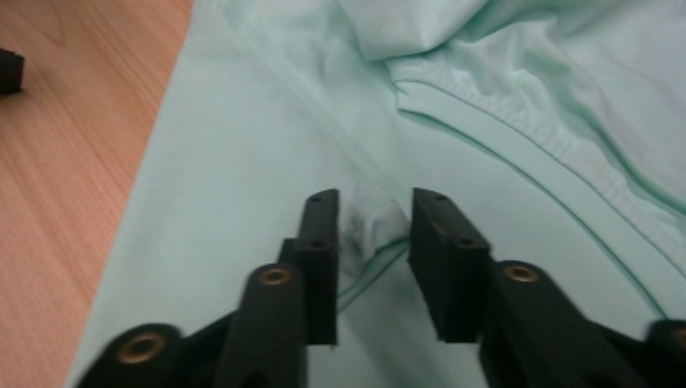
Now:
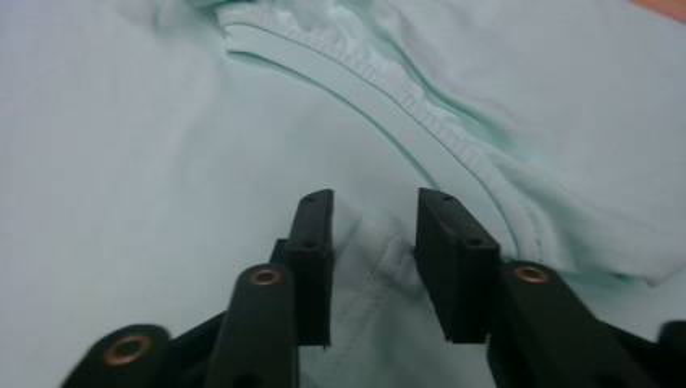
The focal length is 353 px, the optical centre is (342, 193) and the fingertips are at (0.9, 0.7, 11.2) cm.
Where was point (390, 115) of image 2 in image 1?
[589, 205]
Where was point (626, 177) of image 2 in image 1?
out of view
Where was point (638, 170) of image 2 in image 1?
out of view
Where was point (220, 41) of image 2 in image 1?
[391, 97]
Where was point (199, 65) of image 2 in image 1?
[369, 121]
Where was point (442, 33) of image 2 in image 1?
[643, 111]
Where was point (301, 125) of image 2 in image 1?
[485, 204]
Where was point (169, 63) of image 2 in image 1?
[337, 115]
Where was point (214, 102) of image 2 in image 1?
[387, 166]
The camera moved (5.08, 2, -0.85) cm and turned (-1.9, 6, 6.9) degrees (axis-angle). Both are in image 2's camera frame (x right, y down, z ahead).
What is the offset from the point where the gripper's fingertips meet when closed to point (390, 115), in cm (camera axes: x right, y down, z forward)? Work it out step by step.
Match in image 1: (589, 205)
Lens distortion: small
Without the rotation = (589, 205) rotated by (1.9, -6, -6.9) degrees = (537, 167)
Disparity in x = 537 − 390 = 147 px
Pixels from centre = 537 − 342 = 195 px
Depth = (focal length × move right − pixels from centre × move ahead) ÷ disparity = (353 × 5.08 − 195 × (-0.85)) ÷ 147 = (1793.24 − (-165.75)) ÷ 147 = 1958.99 ÷ 147 = 13.3 cm
Right of the camera = (x − centre x) × depth ÷ focal length = (390 − 342) × 13.3 ÷ 353 = 1.8 cm
Down from the camera = (y − centre y) × depth ÷ focal length = (115 − 193) × 13.3 ÷ 353 = -2.9 cm
Offset = (right, down, depth) − fingertips = (1.8, -2.9, 13.3) − (0.9, 0.7, 11.2) = (0.9, -3.6, 2.1) cm
Between the fingers? no
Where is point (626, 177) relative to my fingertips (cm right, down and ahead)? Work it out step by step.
Match in image 1: out of view, so can't triangulate
Depth by eye ≈ 12.3 cm
Right of the camera = (x − centre x) × depth ÷ focal length = (626 − 342) × 12.3 ÷ 353 = 9.9 cm
Down from the camera = (y − centre y) × depth ÷ focal length = (177 − 193) × 12.3 ÷ 353 = -0.6 cm
Offset = (right, down, depth) − fingertips = (9.9, -0.6, 12.3) − (0.9, 0.7, 11.2) = (9.0, -1.3, 1.1) cm
Between the fingers? no
